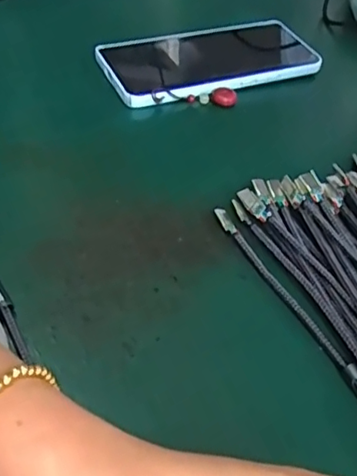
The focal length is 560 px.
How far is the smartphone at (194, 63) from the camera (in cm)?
44.5
